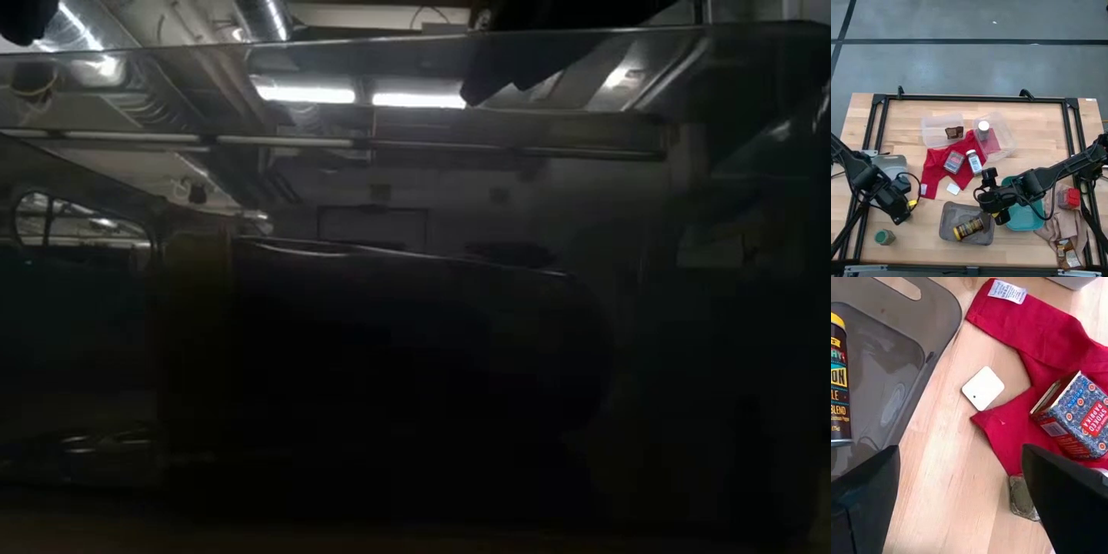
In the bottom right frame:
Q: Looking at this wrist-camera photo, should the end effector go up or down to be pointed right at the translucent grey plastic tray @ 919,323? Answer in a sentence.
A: Go up to aim at the translucent grey plastic tray @ 919,323.
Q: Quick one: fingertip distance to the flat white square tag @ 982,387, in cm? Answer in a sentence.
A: It's 19.3 cm.
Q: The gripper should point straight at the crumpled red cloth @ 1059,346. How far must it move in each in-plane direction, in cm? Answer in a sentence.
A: I'd say 14.4 cm right and 2.8 cm up.
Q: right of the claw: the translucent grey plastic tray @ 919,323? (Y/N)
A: N
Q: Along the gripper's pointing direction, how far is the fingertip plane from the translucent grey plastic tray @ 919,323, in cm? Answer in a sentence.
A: That'd be 21.0 cm.
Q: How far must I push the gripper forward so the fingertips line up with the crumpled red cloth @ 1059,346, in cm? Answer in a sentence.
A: That'd be 22.4 cm.
